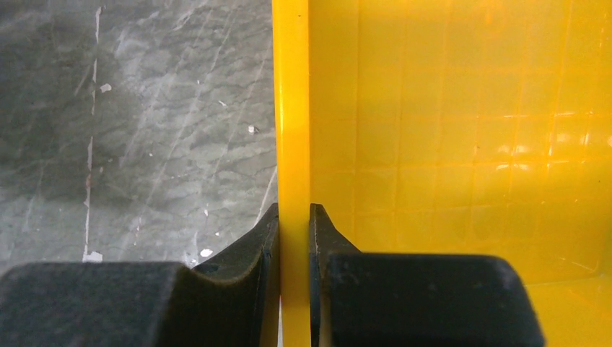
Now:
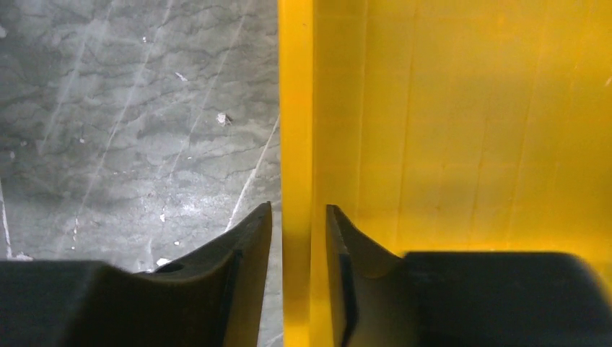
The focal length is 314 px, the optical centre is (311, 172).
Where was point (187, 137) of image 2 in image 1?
[226, 145]
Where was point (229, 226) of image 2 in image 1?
[260, 215]
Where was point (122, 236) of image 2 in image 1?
[173, 230]
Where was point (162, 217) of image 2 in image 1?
[206, 212]
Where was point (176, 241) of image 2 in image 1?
[217, 232]
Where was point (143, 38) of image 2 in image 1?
[197, 81]
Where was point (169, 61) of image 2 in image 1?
[214, 94]
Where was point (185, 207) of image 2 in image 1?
[224, 201]
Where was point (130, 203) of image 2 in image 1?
[182, 201]
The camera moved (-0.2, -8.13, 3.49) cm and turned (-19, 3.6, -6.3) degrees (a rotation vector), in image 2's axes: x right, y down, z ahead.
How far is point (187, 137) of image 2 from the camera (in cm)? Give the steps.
In image 1: (226, 145)
Lens distortion: small
Without the rotation = (226, 145) rotated by (19, -3.6, 6.3) degrees = (205, 19)
Shift in y = 19 - 137 = -118 px
Pixels from centre = 19 - 172 = -153 px
Depth = (focal length × move down - pixels from centre × move ahead) / shift = (314 × (-8.13) - (-153) × 3.49) / (-118) = (-2552.82 - (-533.97)) / (-118) = -2018.85 / (-118) = 17.1 cm
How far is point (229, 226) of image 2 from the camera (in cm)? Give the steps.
In image 1: (260, 215)
Lens distortion: small
Without the rotation = (260, 215) rotated by (19, -3.6, 6.3) degrees = (240, 103)
Shift in y = 103 - 226 = -123 px
Pixels from centre = 103 - 172 = -69 px
Depth = (focal length × move down - pixels from centre × move ahead) / shift = (314 × (-8.13) - (-69) × 3.49) / (-123) = (-2552.82 - (-240.81)) / (-123) = -2312.01 / (-123) = 18.8 cm
